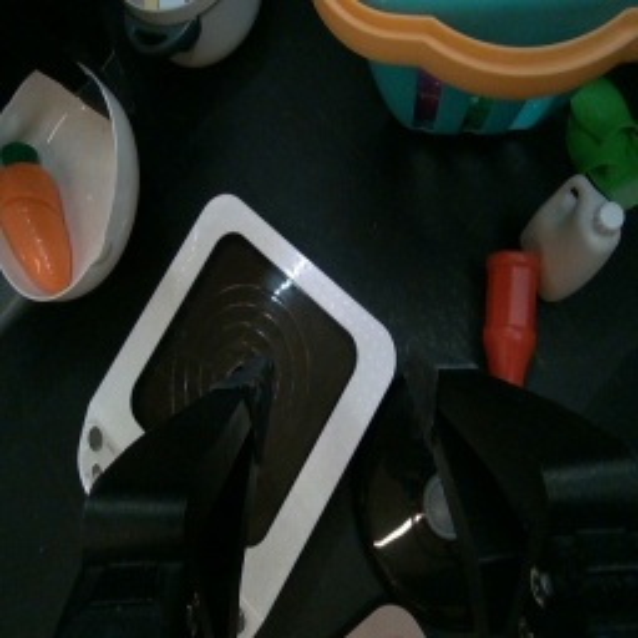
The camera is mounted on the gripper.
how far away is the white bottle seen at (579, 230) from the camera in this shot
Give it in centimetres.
20.9
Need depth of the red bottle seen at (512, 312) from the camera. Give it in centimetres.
23.4
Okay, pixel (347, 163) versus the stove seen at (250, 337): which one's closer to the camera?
stove seen at (250, 337)
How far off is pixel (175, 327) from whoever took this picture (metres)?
0.263
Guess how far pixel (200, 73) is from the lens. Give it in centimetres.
34.7
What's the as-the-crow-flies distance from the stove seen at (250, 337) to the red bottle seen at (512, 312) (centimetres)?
16.3
